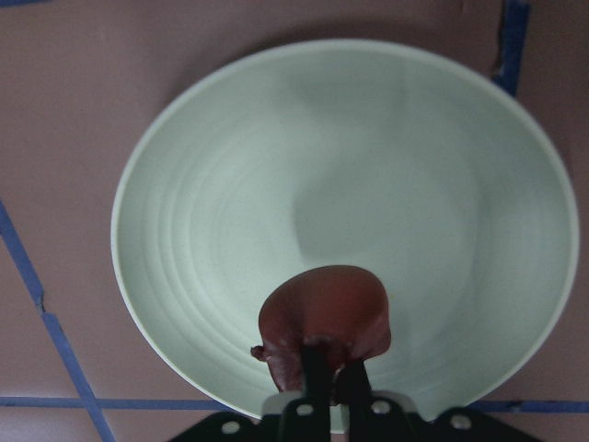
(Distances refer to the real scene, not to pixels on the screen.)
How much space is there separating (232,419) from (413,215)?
121 millimetres

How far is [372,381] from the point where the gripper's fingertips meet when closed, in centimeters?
8.5

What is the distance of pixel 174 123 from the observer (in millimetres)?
158

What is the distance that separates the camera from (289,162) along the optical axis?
0.599ft

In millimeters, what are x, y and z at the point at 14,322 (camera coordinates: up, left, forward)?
(-60, 169, 254)

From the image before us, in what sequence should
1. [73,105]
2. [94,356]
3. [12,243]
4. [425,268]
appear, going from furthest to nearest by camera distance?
[94,356]
[12,243]
[425,268]
[73,105]

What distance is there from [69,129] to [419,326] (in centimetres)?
19.3

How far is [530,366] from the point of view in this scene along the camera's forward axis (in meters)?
0.238

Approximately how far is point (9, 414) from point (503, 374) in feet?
1.064

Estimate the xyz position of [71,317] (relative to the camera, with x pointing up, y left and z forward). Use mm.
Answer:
(-55, 131, 248)

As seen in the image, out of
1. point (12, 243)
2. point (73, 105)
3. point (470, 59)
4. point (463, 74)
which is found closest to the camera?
point (463, 74)

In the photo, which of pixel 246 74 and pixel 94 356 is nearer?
pixel 246 74

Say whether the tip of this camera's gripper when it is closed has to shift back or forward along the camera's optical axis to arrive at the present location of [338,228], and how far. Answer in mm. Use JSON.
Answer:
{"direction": "forward", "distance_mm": 37}

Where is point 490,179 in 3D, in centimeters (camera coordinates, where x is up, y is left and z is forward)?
(1.8, -7.8, 17.2)

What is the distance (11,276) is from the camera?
9.29 inches

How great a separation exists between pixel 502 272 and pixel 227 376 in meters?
0.151

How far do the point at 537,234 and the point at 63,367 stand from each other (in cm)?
28.0

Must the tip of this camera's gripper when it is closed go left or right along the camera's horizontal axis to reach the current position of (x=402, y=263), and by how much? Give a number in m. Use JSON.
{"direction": "right", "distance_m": 0.038}

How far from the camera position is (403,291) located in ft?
0.695

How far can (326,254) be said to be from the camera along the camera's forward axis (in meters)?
0.205

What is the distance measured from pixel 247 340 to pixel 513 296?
0.445 ft

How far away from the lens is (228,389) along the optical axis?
23.4 centimetres

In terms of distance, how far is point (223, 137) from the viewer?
17.3 centimetres

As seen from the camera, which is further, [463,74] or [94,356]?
[94,356]

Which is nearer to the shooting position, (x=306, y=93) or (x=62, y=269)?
(x=306, y=93)

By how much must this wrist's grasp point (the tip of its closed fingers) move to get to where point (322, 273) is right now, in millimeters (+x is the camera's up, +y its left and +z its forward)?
(38, 3, 4)

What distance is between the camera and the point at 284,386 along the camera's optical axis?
0.154 meters
